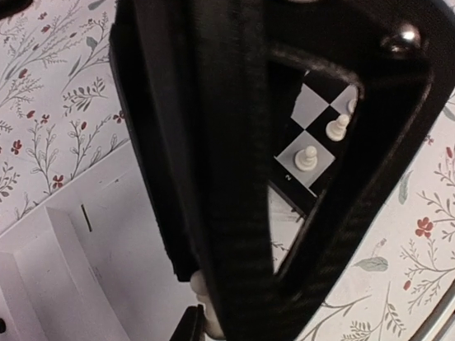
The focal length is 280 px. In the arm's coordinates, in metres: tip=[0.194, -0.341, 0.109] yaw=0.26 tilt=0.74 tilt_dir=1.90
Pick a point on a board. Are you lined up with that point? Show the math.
Board: pixel (323, 100)
Going straight down, the gripper lands at: (233, 288)
Offset right in the image: about 0.073 m
Offset up in the image: about 0.139 m
Image right, in the arm's axes = (cos(yaw), sin(yaw)) = (cos(0.26), sin(0.26)) = (0.966, 0.257)
Image up, in the arm's axes = (-sin(yaw), cos(yaw)) = (-0.257, 0.966)
Move = offset right * image right + offset up * image up = 0.073 * (0.966, 0.257) + 0.139 * (-0.257, 0.966) = (0.035, 0.153) m
Target = tip + move = (0.194, -0.341) + (0.035, 0.153) = (0.229, -0.188) m
Distance to move = sqrt(0.035^2 + 0.153^2) = 0.157 m
Lined up (within 0.02 m)? 0.157 >= 0.02, so no
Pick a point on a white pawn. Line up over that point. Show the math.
White pawn: pixel (336, 128)
Going straight down, the gripper lands at: (233, 288)
Offset right in the image: about 0.078 m
Offset up in the image: about 0.112 m
Image right, in the arm's axes = (cos(yaw), sin(yaw)) = (cos(0.26), sin(0.26)) = (0.966, 0.257)
Image up, in the arm's axes = (-sin(yaw), cos(yaw)) = (-0.257, 0.966)
Move = offset right * image right + offset up * image up = 0.078 * (0.966, 0.257) + 0.112 * (-0.257, 0.966) = (0.047, 0.128) m
Target = tip + move = (0.194, -0.341) + (0.047, 0.128) = (0.241, -0.213) m
Distance to move = sqrt(0.047^2 + 0.128^2) = 0.136 m
Lined up to begin with (within 0.02 m)? 0.136 >= 0.02, so no
